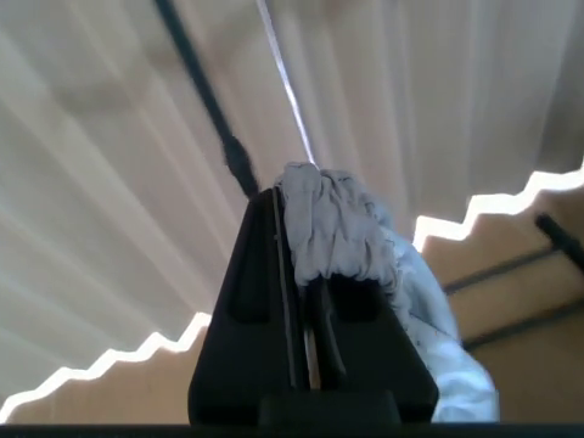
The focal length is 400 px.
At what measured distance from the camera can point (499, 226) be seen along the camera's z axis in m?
1.268

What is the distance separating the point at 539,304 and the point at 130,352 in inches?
47.99

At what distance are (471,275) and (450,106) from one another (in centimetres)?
50.8

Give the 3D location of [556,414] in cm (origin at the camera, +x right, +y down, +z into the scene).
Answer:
(59.8, 44.5, 95.1)

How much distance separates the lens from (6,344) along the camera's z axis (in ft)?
3.489

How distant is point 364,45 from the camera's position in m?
0.771

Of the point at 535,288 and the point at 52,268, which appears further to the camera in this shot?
the point at 535,288

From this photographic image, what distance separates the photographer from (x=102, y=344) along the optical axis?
3.942 feet

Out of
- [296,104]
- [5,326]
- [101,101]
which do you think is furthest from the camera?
[5,326]

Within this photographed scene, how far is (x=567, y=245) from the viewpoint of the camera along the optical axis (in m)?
1.168

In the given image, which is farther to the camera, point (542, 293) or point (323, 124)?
point (542, 293)

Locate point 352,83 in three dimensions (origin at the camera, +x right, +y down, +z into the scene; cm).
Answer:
(11.9, -27.8, 82.6)

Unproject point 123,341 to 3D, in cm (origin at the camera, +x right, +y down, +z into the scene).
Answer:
(-54.1, 39.0, 121.4)

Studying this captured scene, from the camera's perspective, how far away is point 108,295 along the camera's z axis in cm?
104.0

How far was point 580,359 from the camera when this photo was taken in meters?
1.009

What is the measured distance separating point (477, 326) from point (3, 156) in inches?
46.53

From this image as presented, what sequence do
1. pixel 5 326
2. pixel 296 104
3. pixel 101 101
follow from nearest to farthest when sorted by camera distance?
pixel 101 101
pixel 296 104
pixel 5 326

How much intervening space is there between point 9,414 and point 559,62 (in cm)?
188.9

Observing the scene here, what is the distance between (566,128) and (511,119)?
0.644 ft

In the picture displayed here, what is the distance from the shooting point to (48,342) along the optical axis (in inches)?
43.78

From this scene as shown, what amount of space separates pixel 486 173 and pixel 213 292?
0.860 metres

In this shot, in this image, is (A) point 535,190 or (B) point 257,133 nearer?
(B) point 257,133

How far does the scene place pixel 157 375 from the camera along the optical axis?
1206 millimetres
